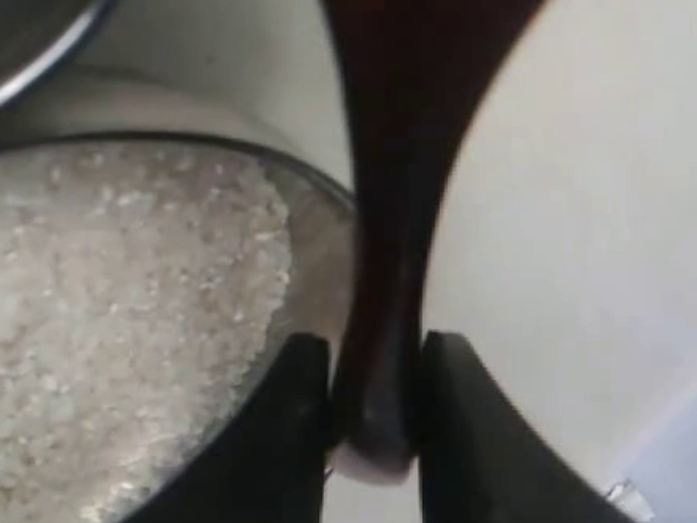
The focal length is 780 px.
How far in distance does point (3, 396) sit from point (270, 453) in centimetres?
8.9

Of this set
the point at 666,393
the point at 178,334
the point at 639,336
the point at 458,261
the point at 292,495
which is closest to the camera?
the point at 292,495

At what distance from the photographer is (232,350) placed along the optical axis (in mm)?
173

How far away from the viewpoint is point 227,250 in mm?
153

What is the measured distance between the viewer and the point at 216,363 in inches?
6.80

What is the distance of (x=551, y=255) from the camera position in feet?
1.050

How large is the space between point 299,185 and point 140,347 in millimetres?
45

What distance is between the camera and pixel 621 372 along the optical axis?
45.5 cm

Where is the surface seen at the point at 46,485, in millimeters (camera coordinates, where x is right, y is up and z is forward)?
(-62, -45, 170)

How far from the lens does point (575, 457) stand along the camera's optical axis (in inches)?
19.38

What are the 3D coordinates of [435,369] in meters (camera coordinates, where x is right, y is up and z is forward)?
(0.012, -0.014, 0.105)

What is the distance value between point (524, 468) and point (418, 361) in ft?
0.100

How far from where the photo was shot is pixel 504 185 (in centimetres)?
26.9

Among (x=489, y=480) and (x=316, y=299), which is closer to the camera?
(x=489, y=480)

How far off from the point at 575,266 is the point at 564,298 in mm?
19

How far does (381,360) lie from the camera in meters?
0.106

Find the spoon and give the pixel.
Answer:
[402, 72]

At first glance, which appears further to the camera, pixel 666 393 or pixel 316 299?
pixel 666 393
